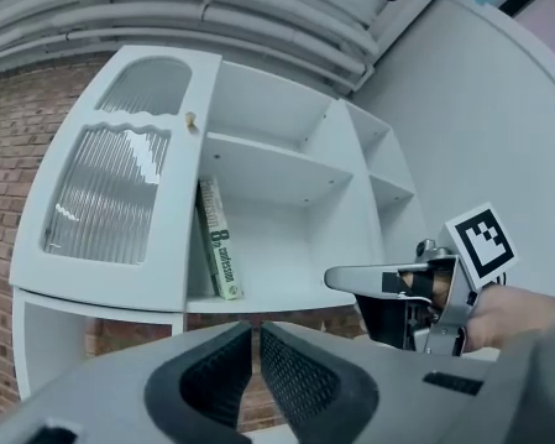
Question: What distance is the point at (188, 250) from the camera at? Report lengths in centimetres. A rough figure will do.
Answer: I'd say 25 centimetres.

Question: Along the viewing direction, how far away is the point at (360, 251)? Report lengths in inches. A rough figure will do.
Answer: Somewhere near 18 inches.

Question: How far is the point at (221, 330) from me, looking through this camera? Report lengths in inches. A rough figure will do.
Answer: The camera is 4 inches from the point at (221, 330).

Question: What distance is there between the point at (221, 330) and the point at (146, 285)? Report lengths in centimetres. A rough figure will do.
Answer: ~18 centimetres

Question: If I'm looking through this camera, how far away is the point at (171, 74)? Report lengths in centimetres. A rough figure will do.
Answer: The point at (171, 74) sits about 34 centimetres away.

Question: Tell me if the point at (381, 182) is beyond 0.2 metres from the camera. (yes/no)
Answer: yes

